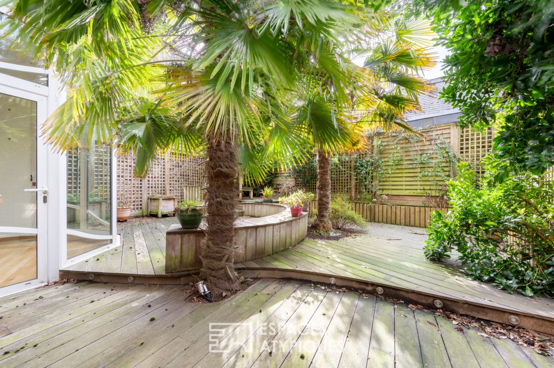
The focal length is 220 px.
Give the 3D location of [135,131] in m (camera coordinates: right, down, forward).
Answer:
(-1.35, -0.50, 2.07)

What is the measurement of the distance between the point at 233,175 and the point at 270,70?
41.5 inches

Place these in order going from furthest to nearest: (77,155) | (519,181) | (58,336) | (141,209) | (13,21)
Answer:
(141,209) → (77,155) → (519,181) → (58,336) → (13,21)

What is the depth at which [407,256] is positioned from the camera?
3043mm

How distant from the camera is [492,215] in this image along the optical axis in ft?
7.31

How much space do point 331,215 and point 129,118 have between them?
391cm

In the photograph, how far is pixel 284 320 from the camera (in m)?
1.83

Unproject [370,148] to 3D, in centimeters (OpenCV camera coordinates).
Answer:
(272, -103, 636)

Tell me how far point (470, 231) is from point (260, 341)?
2.48 m

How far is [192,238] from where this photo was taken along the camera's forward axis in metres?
2.53

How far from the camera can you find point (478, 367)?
1336mm

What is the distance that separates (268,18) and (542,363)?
2.80m

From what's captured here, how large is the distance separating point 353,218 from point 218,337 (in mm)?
3655

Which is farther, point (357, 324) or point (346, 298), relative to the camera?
point (346, 298)

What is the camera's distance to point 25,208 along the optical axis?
2.41 m

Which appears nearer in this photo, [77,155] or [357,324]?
[357,324]

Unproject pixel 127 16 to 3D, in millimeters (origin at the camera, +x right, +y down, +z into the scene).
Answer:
(-1252, -1399, 1815)

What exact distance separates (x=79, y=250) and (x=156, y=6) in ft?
10.1

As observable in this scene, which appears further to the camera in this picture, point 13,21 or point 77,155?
point 77,155

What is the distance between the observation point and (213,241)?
2195mm

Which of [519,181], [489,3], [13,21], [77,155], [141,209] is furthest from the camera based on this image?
[141,209]

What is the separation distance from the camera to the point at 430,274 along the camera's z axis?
7.92ft

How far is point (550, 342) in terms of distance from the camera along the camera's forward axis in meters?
1.53
